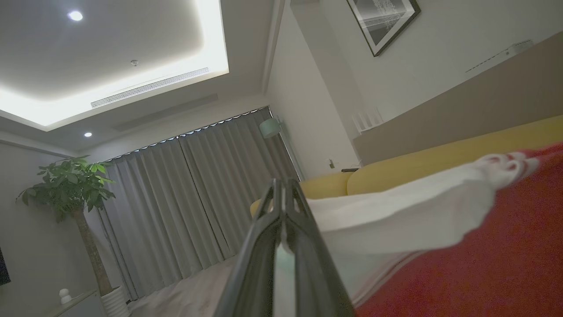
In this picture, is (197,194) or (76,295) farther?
(197,194)

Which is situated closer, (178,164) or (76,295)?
(76,295)

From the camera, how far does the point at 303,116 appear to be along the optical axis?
94.65 inches

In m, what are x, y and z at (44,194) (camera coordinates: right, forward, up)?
(-2.451, 2.088, -0.274)

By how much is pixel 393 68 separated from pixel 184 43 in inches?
74.98

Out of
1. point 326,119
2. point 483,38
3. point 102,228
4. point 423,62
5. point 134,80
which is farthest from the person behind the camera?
point 102,228

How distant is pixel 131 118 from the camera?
2.808 metres

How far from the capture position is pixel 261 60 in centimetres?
273.5

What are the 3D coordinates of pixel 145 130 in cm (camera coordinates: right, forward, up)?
(-203.6, 317.4, 57.3)

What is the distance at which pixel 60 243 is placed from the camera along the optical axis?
2150mm

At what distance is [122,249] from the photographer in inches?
114.90

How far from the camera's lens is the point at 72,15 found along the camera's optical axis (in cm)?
140.4

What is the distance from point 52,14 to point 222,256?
305.6 centimetres

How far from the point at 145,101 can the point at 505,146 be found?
10.336 feet

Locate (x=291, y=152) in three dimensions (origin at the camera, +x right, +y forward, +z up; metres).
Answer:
(0.152, 3.374, 0.240)

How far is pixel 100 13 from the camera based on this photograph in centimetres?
148.2

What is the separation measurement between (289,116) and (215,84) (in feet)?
3.532

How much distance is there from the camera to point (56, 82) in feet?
6.057

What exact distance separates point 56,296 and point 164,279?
1.242 m

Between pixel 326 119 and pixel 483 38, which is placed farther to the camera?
pixel 326 119

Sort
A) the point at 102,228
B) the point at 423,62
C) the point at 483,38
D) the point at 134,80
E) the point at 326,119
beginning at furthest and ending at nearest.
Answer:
the point at 102,228
the point at 134,80
the point at 326,119
the point at 423,62
the point at 483,38

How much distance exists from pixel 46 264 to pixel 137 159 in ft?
5.276

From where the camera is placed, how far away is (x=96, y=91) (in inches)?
85.68
